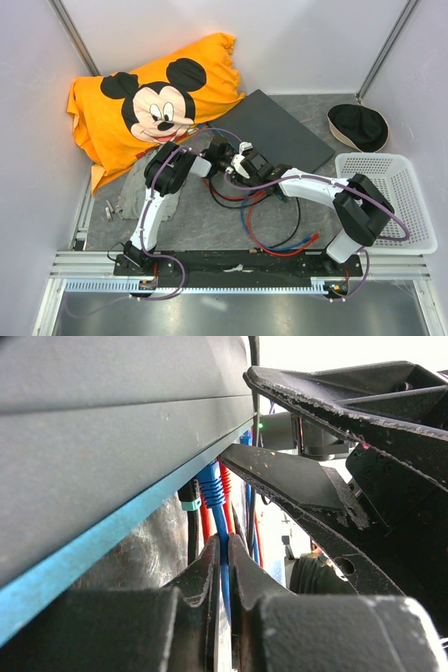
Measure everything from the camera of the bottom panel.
Point (x=421, y=369) lies at roughly 122 mm from the camera.
The blue plug at (x=210, y=486) sits 132 mm from the camera.
For point (x=331, y=409) versus point (x=214, y=472), the deeper object is point (x=214, y=472).
